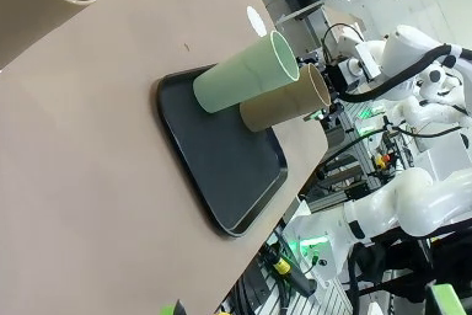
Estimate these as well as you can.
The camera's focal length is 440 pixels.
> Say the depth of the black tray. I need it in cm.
~75 centimetres
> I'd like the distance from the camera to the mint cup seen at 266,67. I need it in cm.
~65 centimetres
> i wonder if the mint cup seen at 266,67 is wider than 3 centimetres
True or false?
True
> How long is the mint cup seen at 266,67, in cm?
~17 centimetres
